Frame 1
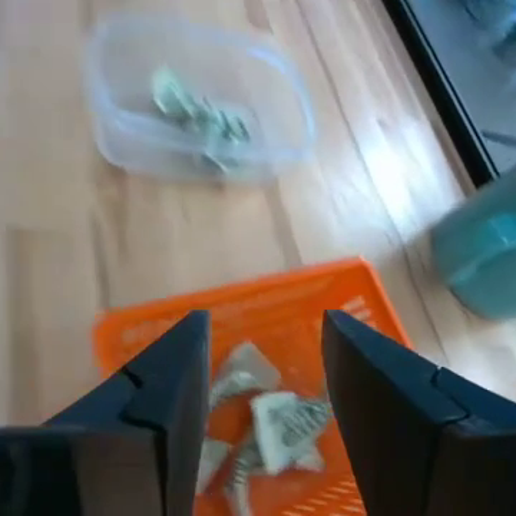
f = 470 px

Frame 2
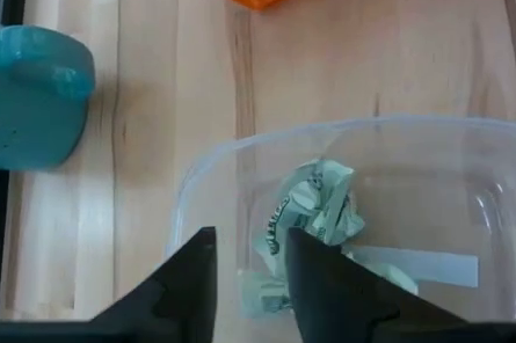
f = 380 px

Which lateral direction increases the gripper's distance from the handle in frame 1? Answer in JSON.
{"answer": "left"}

